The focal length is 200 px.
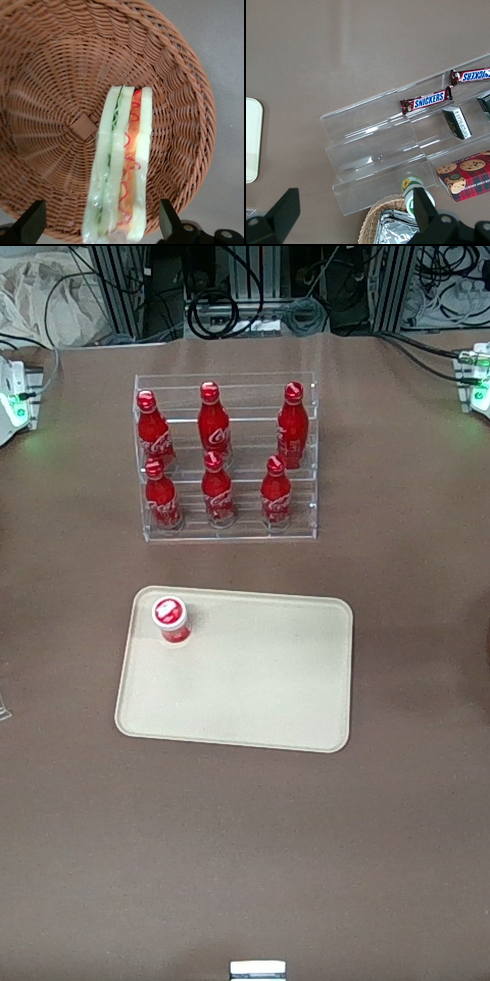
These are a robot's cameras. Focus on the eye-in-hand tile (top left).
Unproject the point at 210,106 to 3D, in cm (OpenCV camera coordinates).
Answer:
(8.5, -1.5, 18.6)

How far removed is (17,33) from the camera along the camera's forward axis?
0.217 metres

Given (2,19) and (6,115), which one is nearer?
(2,19)

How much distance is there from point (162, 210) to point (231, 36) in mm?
202

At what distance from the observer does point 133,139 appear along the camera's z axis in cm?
17.7

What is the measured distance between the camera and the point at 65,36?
22.7cm

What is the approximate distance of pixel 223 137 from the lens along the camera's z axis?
0.811ft

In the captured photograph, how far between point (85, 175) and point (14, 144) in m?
0.106

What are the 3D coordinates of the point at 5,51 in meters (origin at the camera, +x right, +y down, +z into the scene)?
(-0.131, -0.078, 0.227)

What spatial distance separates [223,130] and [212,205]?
11.2cm

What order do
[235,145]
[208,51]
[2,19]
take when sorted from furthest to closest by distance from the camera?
[235,145] → [208,51] → [2,19]

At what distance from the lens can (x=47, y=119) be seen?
0.255 m

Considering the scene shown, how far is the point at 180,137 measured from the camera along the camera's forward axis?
224mm

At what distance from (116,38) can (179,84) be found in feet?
0.280

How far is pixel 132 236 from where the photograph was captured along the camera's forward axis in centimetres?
15.0

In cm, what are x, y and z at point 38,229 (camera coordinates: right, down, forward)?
(-5.5, 7.1, 13.0)

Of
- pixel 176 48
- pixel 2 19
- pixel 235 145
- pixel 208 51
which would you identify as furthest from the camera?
pixel 235 145

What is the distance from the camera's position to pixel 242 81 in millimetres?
227

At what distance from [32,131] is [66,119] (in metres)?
0.050

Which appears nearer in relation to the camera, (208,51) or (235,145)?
(208,51)

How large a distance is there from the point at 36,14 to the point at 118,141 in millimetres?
154

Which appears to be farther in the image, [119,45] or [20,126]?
[20,126]

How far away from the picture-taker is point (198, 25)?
0.718ft
